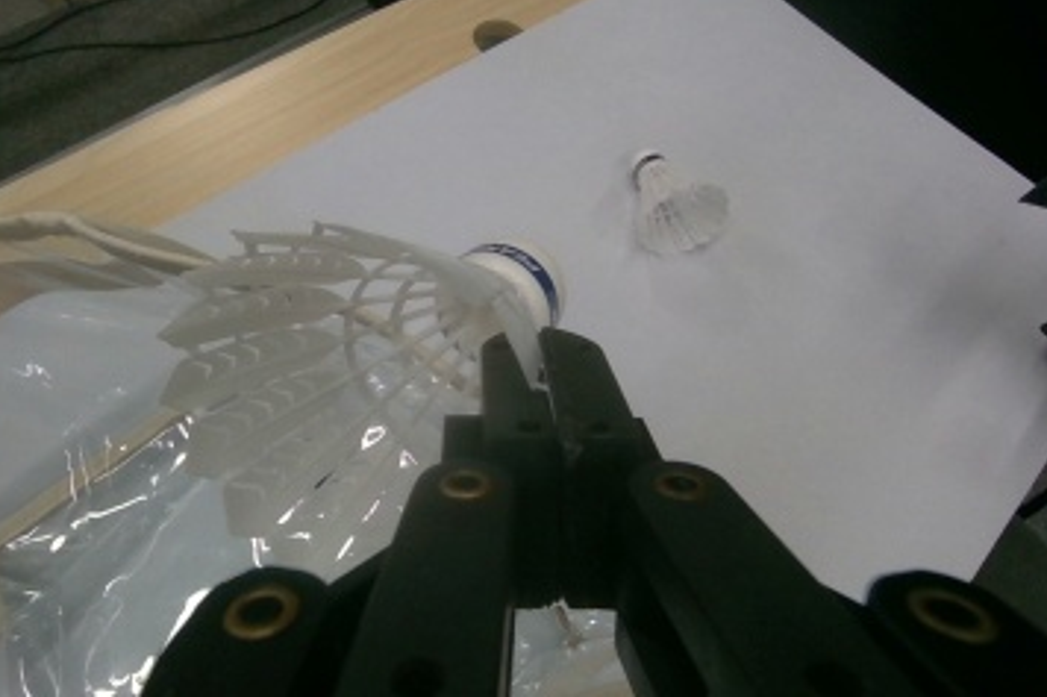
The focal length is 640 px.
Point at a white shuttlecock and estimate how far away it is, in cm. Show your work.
Position in the image: (683, 210)
Edges: (640, 203), (728, 199)
Apparent size = √((728 - 640)² + (203 - 199)²) = 88 px
True size ≈ 5.8 cm
Depth = focal length · true size / apparent size = 640 · 5.8 / 88 = 42.2 cm
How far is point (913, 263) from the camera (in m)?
0.484
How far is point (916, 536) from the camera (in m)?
0.394
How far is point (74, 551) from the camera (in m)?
0.325
